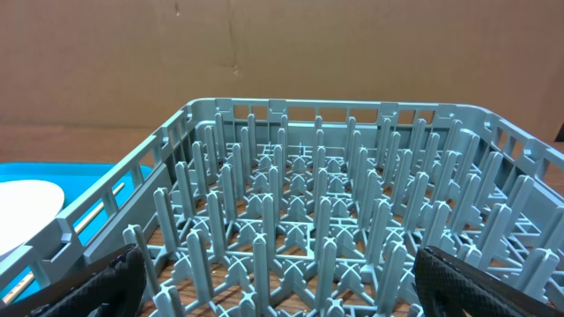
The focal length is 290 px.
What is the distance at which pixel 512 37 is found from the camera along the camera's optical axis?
50.4 cm

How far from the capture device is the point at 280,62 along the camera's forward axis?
0.552 meters

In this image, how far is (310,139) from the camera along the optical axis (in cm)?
49.3

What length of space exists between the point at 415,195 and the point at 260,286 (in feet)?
0.643

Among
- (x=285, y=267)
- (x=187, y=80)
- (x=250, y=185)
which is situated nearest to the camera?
(x=285, y=267)

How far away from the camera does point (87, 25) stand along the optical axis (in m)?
0.553

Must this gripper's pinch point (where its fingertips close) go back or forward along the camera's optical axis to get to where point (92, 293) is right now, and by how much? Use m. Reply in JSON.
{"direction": "back", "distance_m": 0.025}

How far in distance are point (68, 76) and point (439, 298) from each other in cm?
75.1

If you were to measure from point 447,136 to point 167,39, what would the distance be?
53.7 cm

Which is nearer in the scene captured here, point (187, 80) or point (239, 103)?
point (239, 103)

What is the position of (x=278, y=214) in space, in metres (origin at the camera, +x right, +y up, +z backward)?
(-0.001, -0.071, -0.358)

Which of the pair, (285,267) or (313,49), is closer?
(285,267)

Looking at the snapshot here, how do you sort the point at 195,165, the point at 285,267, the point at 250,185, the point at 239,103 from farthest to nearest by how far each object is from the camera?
the point at 239,103, the point at 250,185, the point at 195,165, the point at 285,267

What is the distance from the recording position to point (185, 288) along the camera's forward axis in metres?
0.278

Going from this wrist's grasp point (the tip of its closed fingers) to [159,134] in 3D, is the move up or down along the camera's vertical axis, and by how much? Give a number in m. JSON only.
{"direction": "up", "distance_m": 0.065}

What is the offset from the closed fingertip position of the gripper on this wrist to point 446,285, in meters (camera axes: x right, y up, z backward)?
(0.046, -0.001, 0.017)

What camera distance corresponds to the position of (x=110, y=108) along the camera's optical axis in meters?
0.630

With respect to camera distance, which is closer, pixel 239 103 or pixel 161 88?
pixel 239 103

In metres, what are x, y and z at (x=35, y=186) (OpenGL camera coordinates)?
(-0.345, -0.041, -0.401)

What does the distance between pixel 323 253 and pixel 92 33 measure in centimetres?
61.7

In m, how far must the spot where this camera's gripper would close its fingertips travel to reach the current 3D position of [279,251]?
0.230

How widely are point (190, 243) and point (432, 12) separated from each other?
1.762 feet

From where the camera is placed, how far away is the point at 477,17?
49.4 centimetres

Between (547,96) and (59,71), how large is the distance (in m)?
0.988

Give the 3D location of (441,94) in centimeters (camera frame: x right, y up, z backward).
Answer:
(31.9, 12.3, -55.7)

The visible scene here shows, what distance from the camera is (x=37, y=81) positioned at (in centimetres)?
61.6

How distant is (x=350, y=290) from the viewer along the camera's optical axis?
270 millimetres
